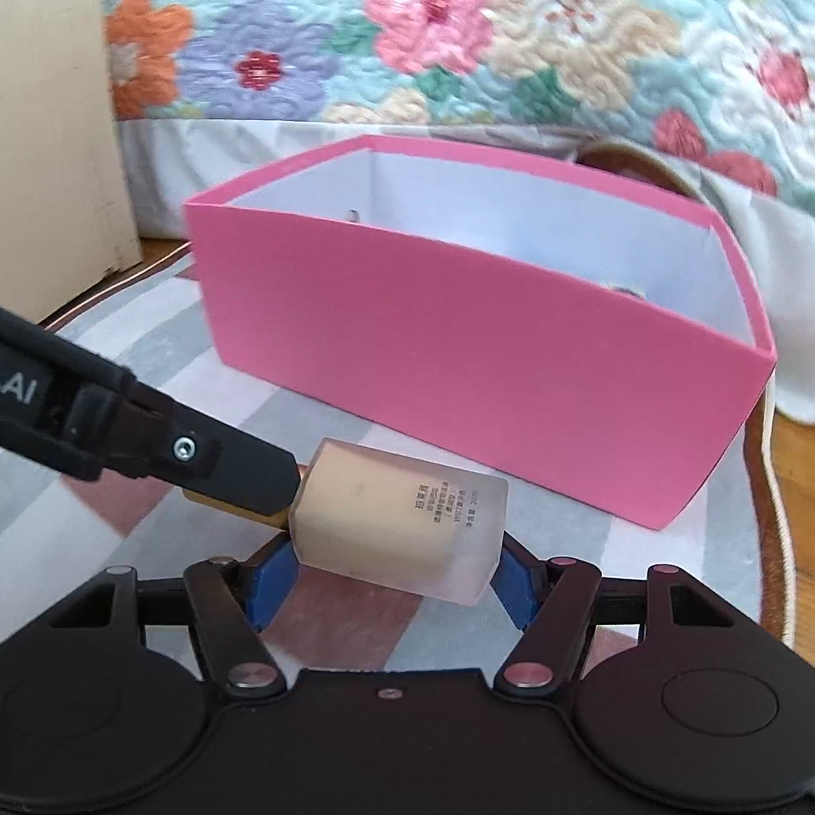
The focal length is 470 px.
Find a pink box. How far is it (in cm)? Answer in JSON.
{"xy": [476, 370], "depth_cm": 19.5}
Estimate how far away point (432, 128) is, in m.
0.37
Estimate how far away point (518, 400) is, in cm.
19.4
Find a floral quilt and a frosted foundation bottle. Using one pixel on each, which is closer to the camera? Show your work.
Floral quilt: pixel (520, 82), depth ≈ 29.5 cm
Frosted foundation bottle: pixel (401, 521), depth ≈ 12.5 cm
Compare the depths: 12.5 < 29.5
Closer: frosted foundation bottle
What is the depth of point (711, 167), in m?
0.24
